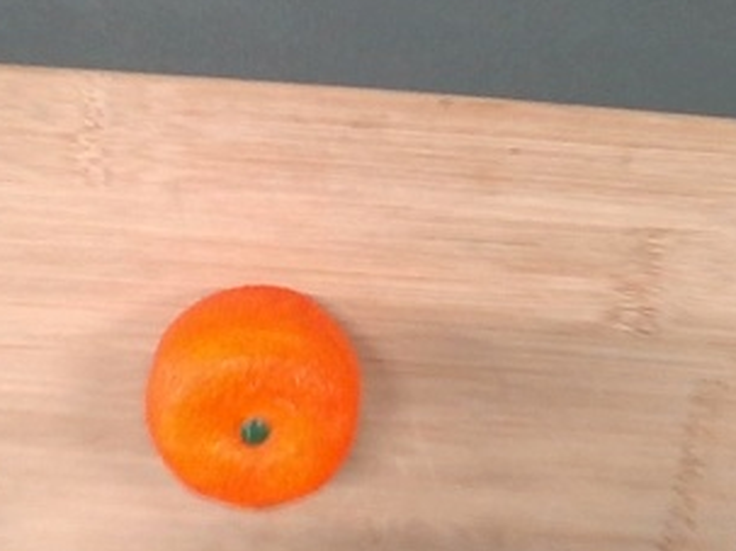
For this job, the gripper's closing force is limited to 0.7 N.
Hey, which is nearer the camera, the point at (66,246) or the orange at (251,396)? Answer: The orange at (251,396).
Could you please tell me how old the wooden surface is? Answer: I'm sorry, but I can't tell its age from the photo.
How far would I have to move to get from the orange at (251,396) to the point at (545,523) in a straight line, in inches? Answer: Approx. 5.3 in.
how far away is the point at (365,105) from the camera in this shot
Give it in inches. Answer: Approx. 12.0 in.
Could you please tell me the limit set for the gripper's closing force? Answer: It is 0.7 N.
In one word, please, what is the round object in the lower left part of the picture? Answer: Orange
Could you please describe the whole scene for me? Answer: A single orange citrus fruit with a small green spot where its stem would be sits on a light wooden surface with visible grain. A plain dark grey area runs along the top of the picture. The view is slightly blurry, and nothing else is on the wood.
